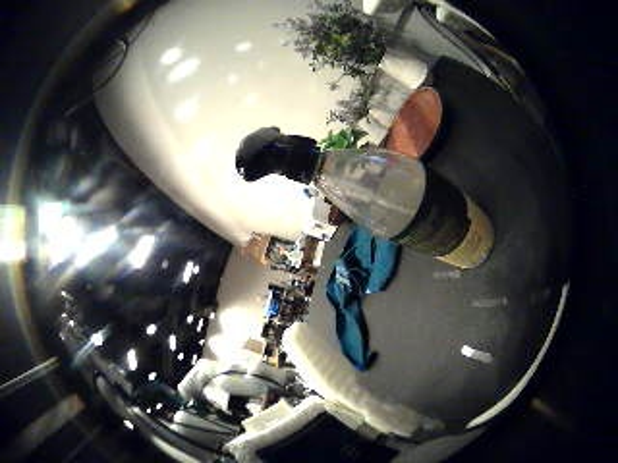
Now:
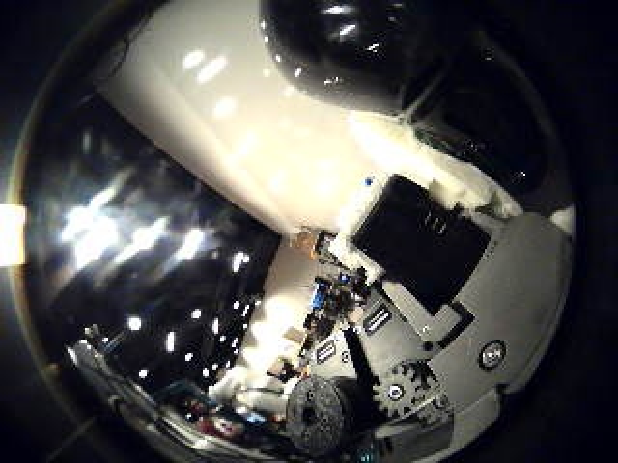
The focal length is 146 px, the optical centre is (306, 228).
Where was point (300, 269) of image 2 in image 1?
[252, 277]
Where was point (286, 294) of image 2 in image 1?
[240, 304]
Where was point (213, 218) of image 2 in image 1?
[166, 226]
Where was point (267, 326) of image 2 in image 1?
[224, 340]
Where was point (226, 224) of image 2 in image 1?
[179, 232]
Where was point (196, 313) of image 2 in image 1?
[151, 329]
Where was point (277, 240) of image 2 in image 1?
[227, 249]
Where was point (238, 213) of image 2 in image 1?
[190, 221]
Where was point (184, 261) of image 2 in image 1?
[137, 271]
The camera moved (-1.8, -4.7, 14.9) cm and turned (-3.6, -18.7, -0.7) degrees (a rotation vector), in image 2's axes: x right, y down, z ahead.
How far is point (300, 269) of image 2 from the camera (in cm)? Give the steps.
In image 1: (252, 277)
Lens distortion: small
Corrected for the turn = (252, 277) rotated by (3.6, 18.7, 0.7) degrees = (302, 264)
Shift in y = 264 - 269 = -5 px, too small to triangulate
Depth ~ 599.0 cm
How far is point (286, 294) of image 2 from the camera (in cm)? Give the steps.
In image 1: (240, 304)
Lens distortion: too large to triangulate
Depth ~ 576.0 cm
